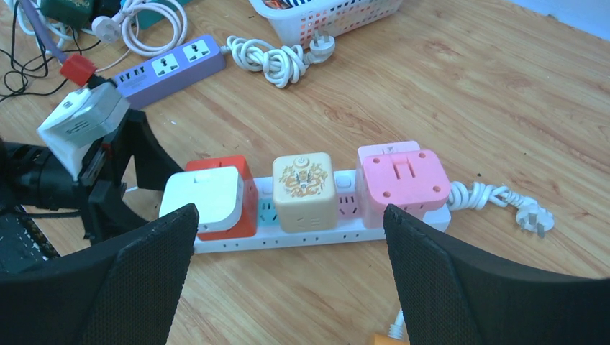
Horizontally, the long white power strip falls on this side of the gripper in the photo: left
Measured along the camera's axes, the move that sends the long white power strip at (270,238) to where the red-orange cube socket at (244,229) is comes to 2.3 cm to the left, 1.2 cm up and 1.3 cm back.
